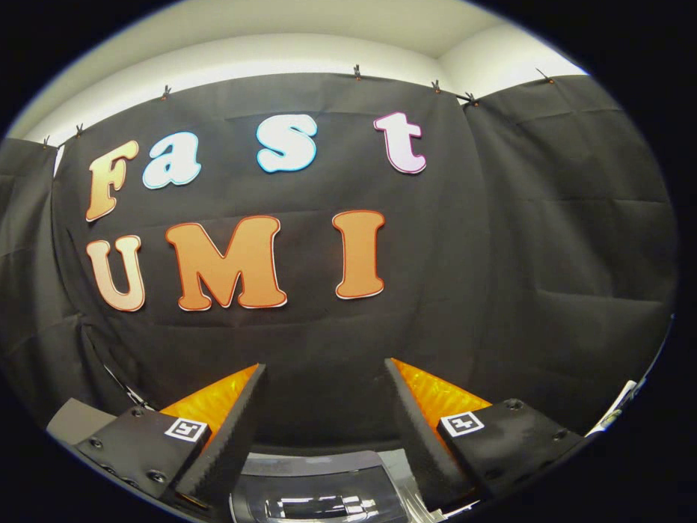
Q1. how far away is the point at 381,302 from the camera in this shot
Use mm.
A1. ~806 millimeters

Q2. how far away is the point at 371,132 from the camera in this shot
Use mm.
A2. ~738 millimeters

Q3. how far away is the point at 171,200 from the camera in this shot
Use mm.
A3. ~590 millimeters

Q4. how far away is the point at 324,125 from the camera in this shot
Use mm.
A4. ~694 millimeters

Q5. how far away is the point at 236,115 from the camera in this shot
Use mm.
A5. ~607 millimeters

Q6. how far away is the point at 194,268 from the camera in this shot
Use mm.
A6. ~639 millimeters

